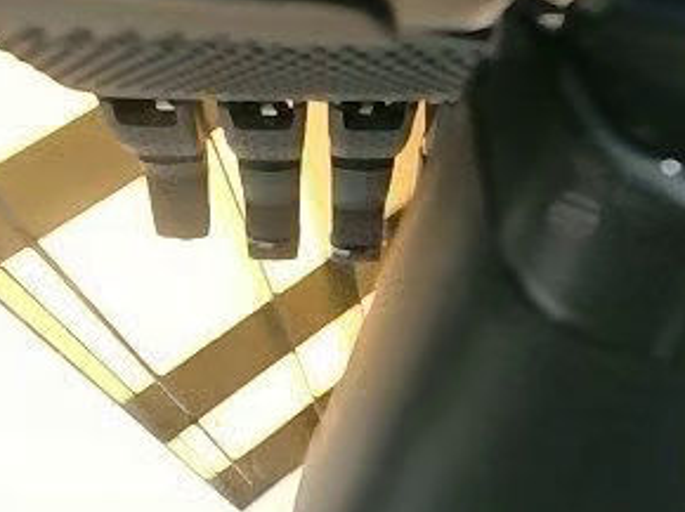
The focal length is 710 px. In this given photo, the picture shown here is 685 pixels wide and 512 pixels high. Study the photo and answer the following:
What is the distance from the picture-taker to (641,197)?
4.9cm

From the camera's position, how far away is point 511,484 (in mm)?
59

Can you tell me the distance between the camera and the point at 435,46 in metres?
0.063

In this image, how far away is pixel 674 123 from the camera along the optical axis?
0.056 m

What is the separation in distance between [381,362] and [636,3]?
35mm

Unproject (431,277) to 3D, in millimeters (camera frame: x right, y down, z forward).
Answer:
(7, 2, 59)

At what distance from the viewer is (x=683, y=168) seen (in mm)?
55

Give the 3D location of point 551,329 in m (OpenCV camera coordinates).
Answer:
(0.016, 0.006, 0.053)

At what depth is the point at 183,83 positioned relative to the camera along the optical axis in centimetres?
7.7

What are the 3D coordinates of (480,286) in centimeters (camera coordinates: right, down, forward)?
(1.1, 0.3, 5.5)

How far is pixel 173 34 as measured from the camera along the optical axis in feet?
0.214

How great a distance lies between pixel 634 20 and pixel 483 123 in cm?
1.3

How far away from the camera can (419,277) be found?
0.200 ft

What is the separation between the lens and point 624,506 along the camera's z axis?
0.057 metres

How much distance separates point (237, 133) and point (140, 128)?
17 mm

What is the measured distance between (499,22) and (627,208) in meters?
0.019
